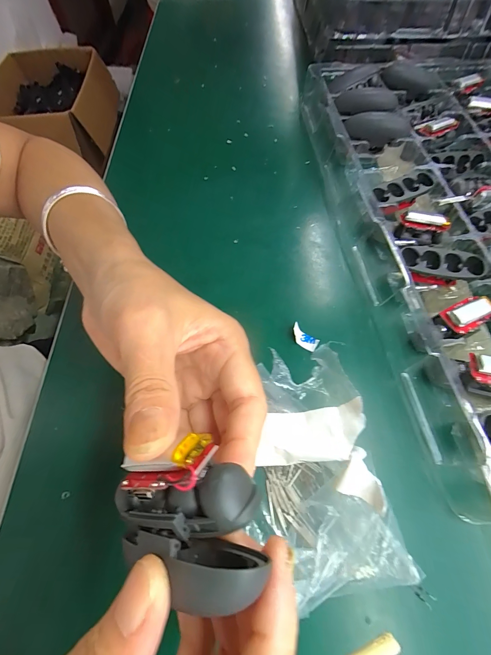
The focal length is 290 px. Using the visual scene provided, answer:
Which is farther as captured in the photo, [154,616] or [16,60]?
[16,60]

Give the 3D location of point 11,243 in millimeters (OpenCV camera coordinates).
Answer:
(-619, -222, 779)

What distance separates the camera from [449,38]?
0.355m

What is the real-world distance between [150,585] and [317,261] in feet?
0.791

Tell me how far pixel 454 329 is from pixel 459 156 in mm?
197

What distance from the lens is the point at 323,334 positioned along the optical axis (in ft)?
0.796

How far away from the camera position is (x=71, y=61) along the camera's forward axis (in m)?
1.133

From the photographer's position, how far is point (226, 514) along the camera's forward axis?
0.087 m

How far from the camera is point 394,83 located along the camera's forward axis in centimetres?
33.9

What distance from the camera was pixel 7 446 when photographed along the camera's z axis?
26.9cm

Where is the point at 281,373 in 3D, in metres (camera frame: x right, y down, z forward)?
(0.022, 0.028, 0.180)

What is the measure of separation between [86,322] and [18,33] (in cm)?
170.2

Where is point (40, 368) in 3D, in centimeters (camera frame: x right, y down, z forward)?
(-24.9, 4.9, 35.7)

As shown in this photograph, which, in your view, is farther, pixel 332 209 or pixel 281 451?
pixel 332 209

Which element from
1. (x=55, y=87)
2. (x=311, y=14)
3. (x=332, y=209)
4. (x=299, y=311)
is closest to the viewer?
(x=299, y=311)

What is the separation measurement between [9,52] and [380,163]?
1.628 metres

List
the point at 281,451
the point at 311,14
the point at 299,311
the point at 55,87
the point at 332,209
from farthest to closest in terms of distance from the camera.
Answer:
the point at 55,87 > the point at 311,14 > the point at 332,209 > the point at 299,311 > the point at 281,451

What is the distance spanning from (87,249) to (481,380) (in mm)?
260

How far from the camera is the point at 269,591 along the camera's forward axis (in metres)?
0.084

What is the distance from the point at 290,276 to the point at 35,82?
1.561 m

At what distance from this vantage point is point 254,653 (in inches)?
3.06

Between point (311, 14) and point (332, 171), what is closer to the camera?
point (332, 171)

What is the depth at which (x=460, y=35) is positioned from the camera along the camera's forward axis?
1.164ft
